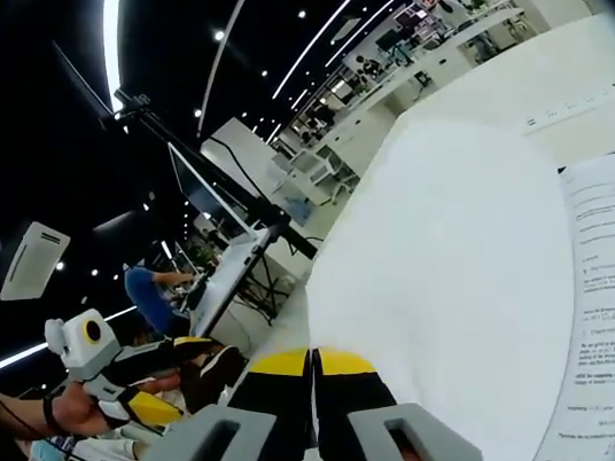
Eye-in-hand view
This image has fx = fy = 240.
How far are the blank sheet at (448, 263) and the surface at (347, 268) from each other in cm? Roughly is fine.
19 centimetres
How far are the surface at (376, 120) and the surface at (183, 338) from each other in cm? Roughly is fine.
251 centimetres
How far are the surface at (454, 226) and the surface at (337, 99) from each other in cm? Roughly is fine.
572 centimetres
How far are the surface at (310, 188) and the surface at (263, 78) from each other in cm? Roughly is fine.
286 centimetres
